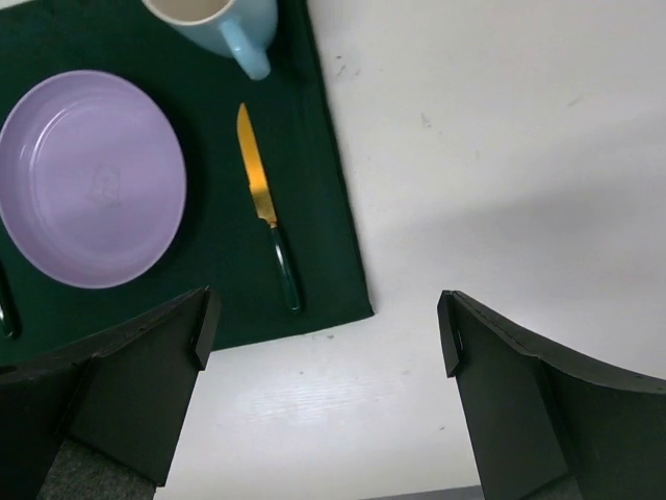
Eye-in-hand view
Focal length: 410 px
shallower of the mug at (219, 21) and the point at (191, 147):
The mug at (219, 21)
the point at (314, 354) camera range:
0.388 meters
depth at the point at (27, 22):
0.390 meters
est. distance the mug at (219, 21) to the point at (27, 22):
0.265 meters
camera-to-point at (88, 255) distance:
0.402 meters
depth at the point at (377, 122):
0.357 meters
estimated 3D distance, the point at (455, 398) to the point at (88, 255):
0.379 meters
